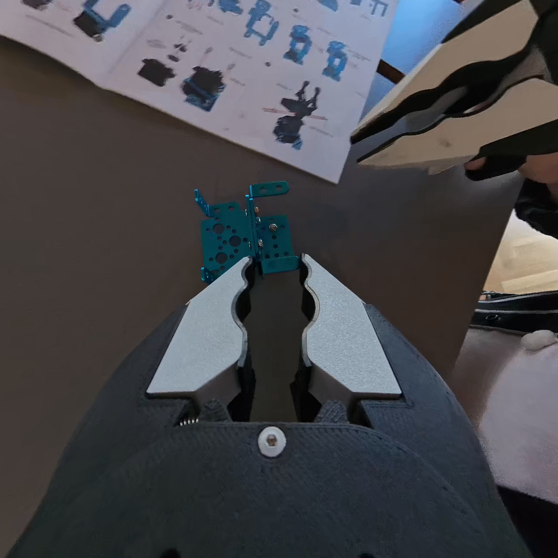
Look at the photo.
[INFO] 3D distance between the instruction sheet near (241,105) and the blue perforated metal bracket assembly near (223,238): 13.4 centimetres.
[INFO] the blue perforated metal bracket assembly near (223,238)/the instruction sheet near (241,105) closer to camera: The blue perforated metal bracket assembly.
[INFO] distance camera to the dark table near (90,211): 16.7 centimetres.
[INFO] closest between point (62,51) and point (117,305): Point (117,305).
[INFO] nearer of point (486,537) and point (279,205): Point (486,537).
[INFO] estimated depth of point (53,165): 17.0 centimetres.
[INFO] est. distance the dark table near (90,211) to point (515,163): 29.0 centimetres.
